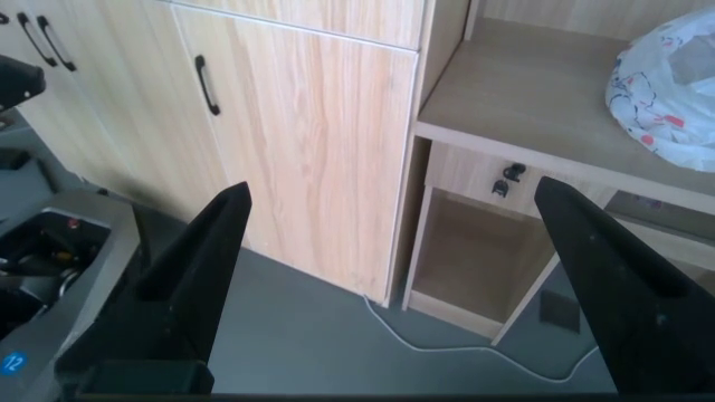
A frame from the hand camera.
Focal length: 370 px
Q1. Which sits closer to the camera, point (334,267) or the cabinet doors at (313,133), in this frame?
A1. The cabinet doors at (313,133)

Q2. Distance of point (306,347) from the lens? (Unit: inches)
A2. About 40.8 in

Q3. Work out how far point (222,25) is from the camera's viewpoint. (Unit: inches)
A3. About 23.7 in

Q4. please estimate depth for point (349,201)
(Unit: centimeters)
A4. About 79.3 cm

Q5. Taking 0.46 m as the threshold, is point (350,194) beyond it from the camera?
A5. Yep

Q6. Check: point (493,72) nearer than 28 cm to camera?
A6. Nope

